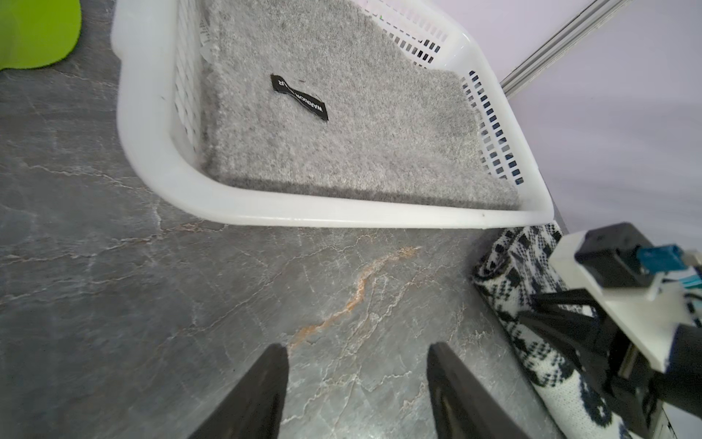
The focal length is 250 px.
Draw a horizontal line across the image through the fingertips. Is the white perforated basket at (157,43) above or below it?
above
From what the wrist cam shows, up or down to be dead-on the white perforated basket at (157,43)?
up
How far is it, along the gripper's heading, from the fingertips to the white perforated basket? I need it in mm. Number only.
53
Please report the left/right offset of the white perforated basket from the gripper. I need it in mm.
left 77
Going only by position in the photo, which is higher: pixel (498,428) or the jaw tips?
the jaw tips
